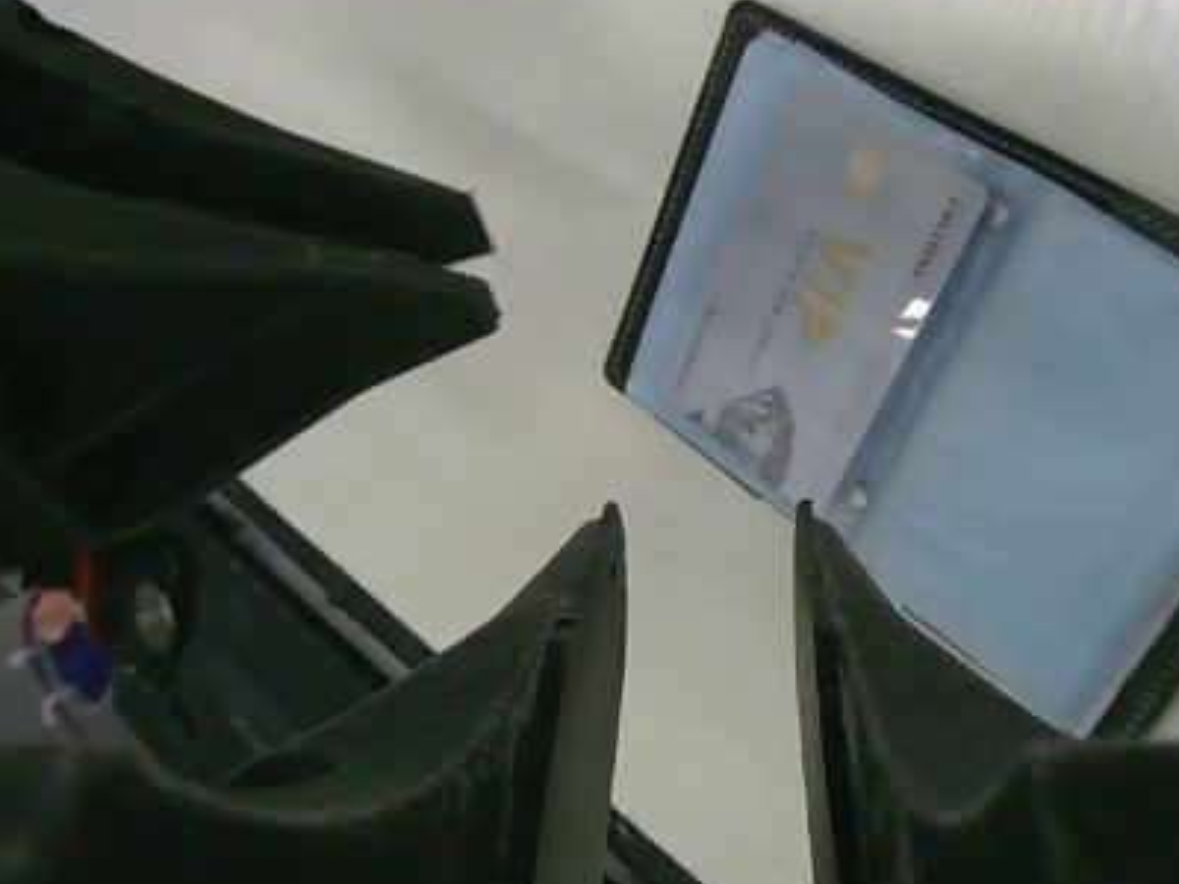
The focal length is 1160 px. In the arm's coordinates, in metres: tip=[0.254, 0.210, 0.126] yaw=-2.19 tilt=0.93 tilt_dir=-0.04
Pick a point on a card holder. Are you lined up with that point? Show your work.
Card holder: at (1059, 408)
Where the gripper would land if lowered straight down: (1035, 428)
Gap right in the picture ~ 0.006 m
Gap up in the picture ~ 0.004 m
Picture right, in the arm's axes = (cos(yaw), sin(yaw)) = (cos(-2.19), sin(-2.19)) = (-0.580, -0.814)
Picture up, in the arm's axes = (-sin(yaw), cos(yaw)) = (0.814, -0.580)
Move = gap right * picture right + gap up * picture up = 0.006 * (-0.580, -0.814) + 0.004 * (0.814, -0.580) = (0.000, -0.007) m
Goal = tip + move = (0.254, 0.210) + (0.000, -0.007) = (0.254, 0.203) m
Length of the move = sqrt(0.000**2 + (-0.007)**2) = 0.007 m
Lined up (within 0.02 m)? 0.007 < 0.02, so yes
